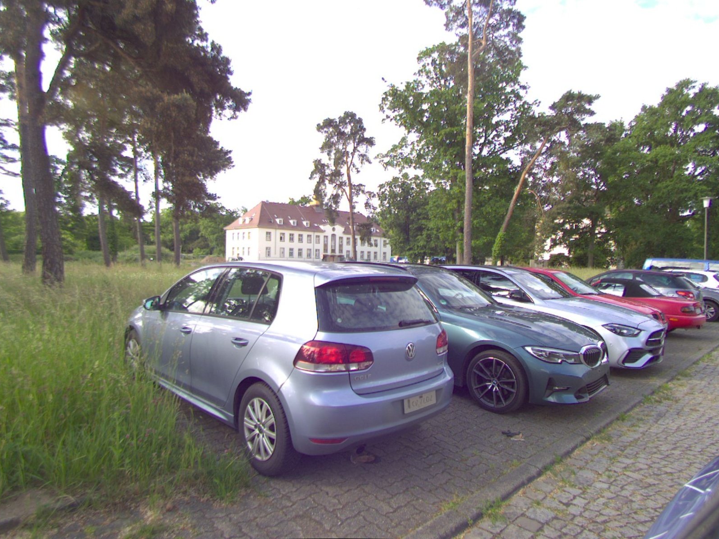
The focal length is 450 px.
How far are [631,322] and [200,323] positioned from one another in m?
5.83

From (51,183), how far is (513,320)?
36.0 ft

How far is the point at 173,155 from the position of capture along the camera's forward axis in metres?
8.10

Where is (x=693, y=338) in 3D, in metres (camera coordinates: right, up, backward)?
(7.18, -1.43, -9.96)

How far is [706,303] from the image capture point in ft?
39.9

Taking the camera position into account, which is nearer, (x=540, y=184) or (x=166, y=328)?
(x=166, y=328)

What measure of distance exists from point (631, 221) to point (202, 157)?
60996 mm

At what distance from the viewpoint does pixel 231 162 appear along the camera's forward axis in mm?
8868

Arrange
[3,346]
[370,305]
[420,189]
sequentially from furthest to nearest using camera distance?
[420,189] → [3,346] → [370,305]

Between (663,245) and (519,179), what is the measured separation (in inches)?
966

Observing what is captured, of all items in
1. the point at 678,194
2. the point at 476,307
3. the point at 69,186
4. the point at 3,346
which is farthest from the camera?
the point at 678,194

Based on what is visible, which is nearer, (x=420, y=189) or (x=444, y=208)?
(x=444, y=208)

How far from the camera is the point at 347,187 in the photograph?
63311mm

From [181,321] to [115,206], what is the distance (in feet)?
20.8

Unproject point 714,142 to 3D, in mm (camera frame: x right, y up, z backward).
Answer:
(44709, 15469, -58200)

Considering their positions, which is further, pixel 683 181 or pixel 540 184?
pixel 683 181

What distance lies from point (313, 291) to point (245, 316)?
2.36ft

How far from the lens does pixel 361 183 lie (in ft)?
204

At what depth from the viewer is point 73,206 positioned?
4465 cm

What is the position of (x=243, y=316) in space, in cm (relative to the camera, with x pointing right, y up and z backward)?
(-92, -36, -348)

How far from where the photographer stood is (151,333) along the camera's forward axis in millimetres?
4530

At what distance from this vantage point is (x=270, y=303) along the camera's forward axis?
133 inches

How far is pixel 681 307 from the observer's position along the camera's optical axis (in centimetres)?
987
